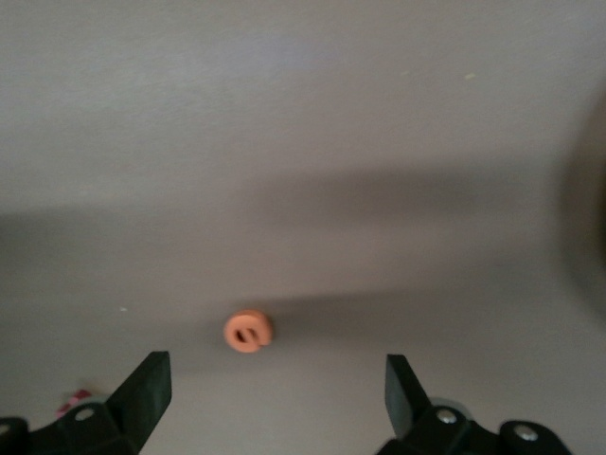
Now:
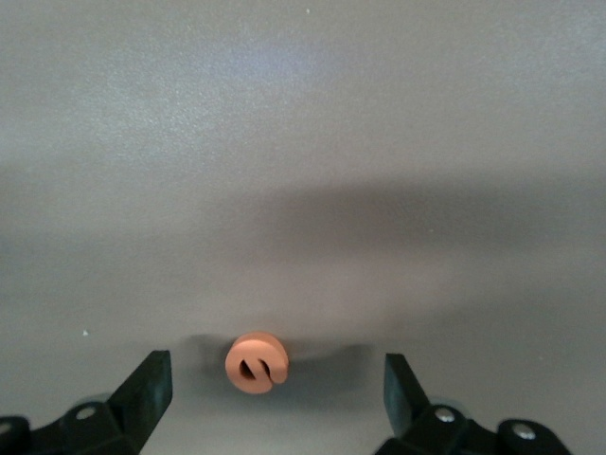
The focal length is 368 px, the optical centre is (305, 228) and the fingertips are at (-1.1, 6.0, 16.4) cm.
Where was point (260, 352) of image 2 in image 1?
[250, 324]
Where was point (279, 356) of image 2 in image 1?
[266, 327]
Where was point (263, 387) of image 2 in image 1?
[253, 347]
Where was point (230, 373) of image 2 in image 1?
[228, 338]
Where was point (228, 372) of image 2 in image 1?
[226, 337]
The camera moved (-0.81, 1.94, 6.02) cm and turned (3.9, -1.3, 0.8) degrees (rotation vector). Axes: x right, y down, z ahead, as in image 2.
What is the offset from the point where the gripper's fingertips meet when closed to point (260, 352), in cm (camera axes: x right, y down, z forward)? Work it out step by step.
Match in image 1: (250, 324)
Lens distortion: small
Without the rotation = (250, 324) rotated by (-3.9, 1.3, -0.8) degrees = (259, 352)
Shift in x = 259 - 260 = -1 px, too small to triangulate
Depth by eye ≈ 15.5 cm
Right of the camera = (x - centre x) * depth / focal length = (260 - 305) * 15.5 / 368 = -1.9 cm
Down from the camera = (y - centre y) * depth / focal length = (352 - 228) * 15.5 / 368 = 5.2 cm
Offset = (right, down, depth) - fingertips = (-1.9, 5.2, 15.5) - (-1.1, 6.0, 16.4) = (-0.8, -0.8, -0.9) cm
Between the fingers? yes
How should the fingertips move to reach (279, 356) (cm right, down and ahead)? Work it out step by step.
Match in image 1: (266, 327)
Lens distortion: small
Without the rotation = (266, 327) rotated by (-3.9, 1.3, -0.8) degrees = (275, 355)
Shift in x = 275 - 279 = -4 px, too small to triangulate
Depth by eye ≈ 15.5 cm
Right of the camera = (x - centre x) * depth / focal length = (279 - 305) * 15.5 / 368 = -1.1 cm
Down from the camera = (y - centre y) * depth / focal length = (356 - 228) * 15.5 / 368 = 5.4 cm
Offset = (right, down, depth) - fingertips = (-1.1, 5.4, 15.5) - (-1.1, 6.0, 16.4) = (0.0, -0.6, -0.9) cm
Between the fingers? yes
